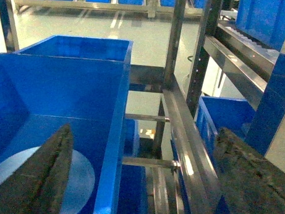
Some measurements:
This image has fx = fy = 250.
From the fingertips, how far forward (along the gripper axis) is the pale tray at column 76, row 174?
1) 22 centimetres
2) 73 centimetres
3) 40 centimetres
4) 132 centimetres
1) 22 centimetres
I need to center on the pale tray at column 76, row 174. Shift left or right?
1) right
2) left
2) left
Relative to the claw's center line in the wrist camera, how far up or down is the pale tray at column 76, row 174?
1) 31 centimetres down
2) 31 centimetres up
1) 31 centimetres down
